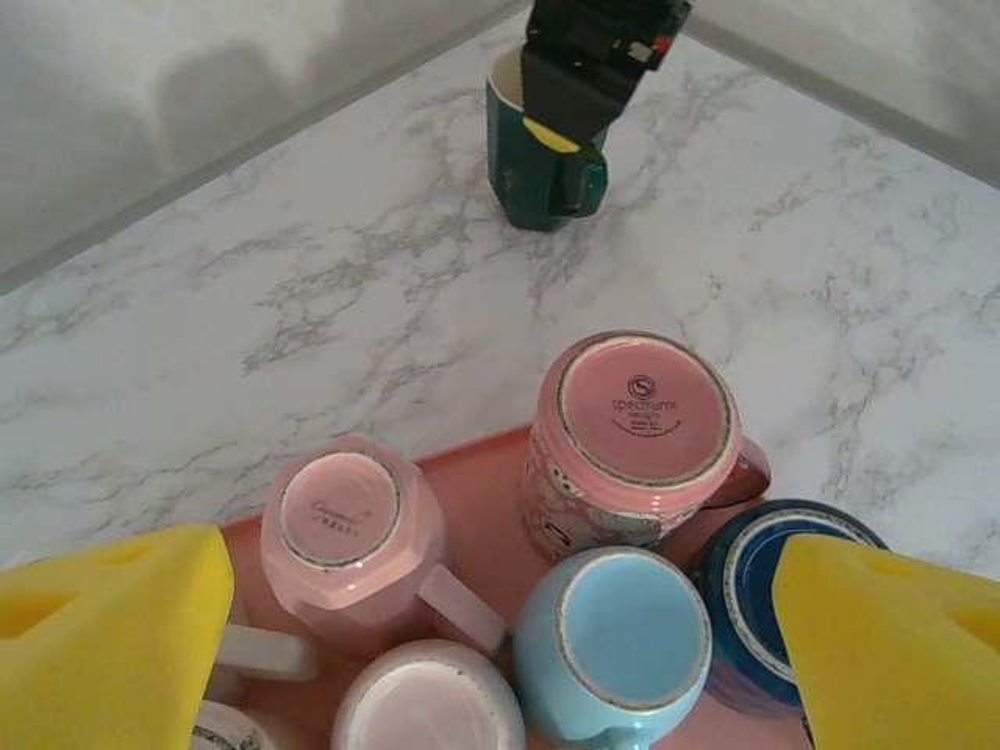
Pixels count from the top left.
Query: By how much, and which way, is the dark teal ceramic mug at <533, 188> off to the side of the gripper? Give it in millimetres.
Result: Best guess: 17 millimetres to the right.
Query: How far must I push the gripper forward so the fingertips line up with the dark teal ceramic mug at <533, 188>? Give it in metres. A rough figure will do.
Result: Around 0.36 metres to go.
